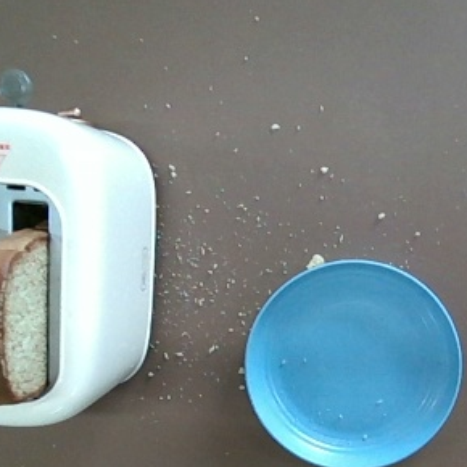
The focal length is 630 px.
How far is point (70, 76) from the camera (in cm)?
55.1
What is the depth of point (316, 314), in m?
0.574
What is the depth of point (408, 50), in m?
0.543
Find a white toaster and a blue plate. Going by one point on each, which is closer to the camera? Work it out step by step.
White toaster: at (107, 250), depth ≈ 44.7 cm
Blue plate: at (351, 364), depth ≈ 58.4 cm
Depths: 44.7 < 58.4
Closer to the camera: white toaster
